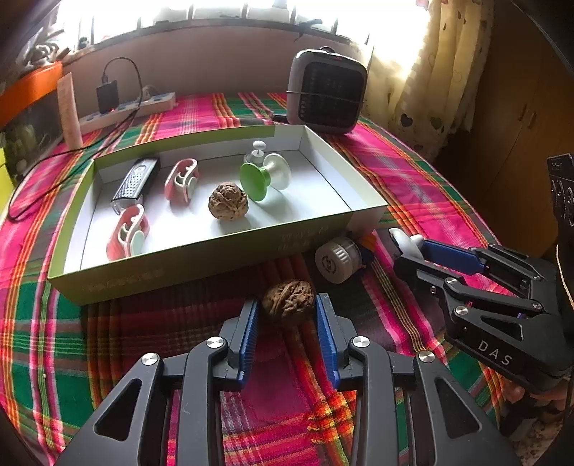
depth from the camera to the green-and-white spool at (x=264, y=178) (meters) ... 0.16
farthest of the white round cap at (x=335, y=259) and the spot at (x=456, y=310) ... white round cap at (x=335, y=259)
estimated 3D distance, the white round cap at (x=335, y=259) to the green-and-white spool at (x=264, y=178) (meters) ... 0.08
